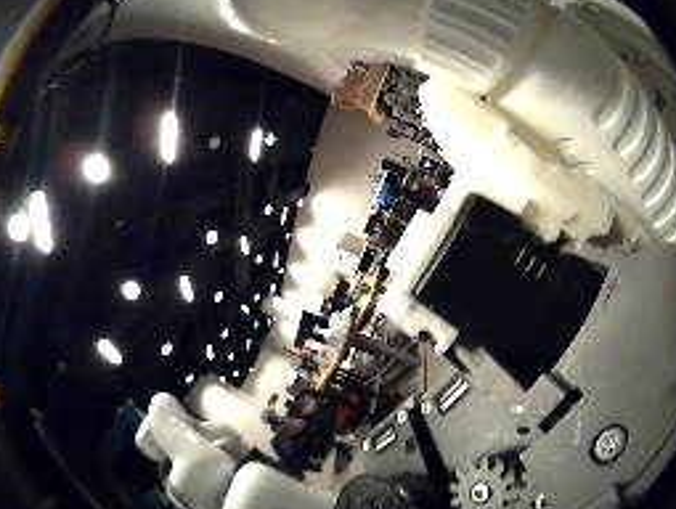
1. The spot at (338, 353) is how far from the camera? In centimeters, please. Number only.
146.6
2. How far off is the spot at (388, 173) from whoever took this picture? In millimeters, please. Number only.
4376
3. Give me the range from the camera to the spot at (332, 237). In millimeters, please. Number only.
6586
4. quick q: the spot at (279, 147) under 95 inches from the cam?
no
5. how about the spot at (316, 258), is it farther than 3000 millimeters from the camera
yes
